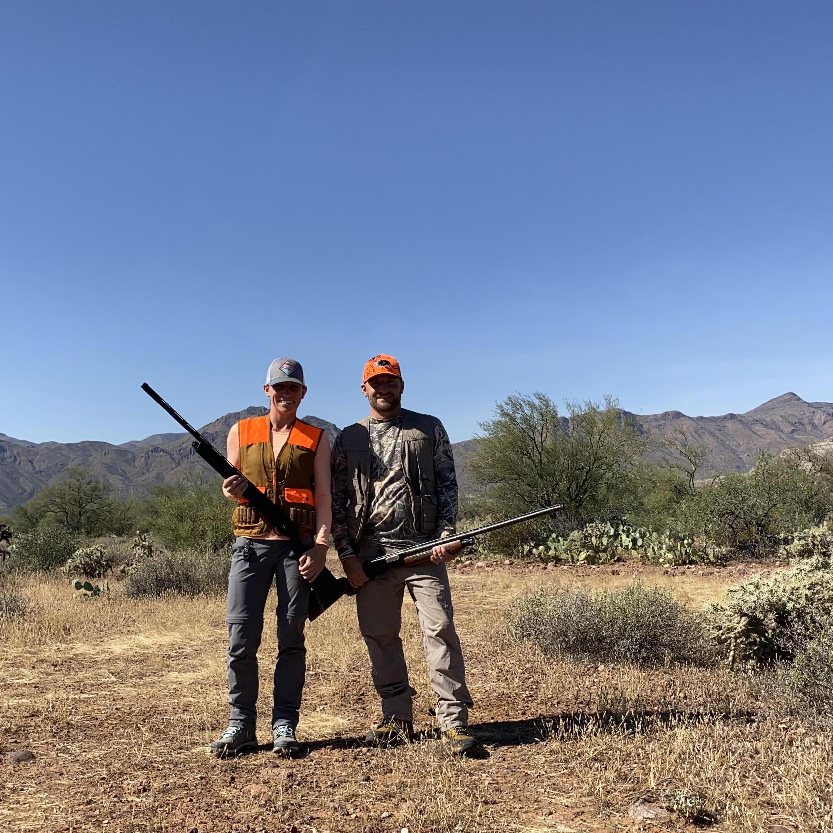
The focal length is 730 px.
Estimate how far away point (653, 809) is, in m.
3.33
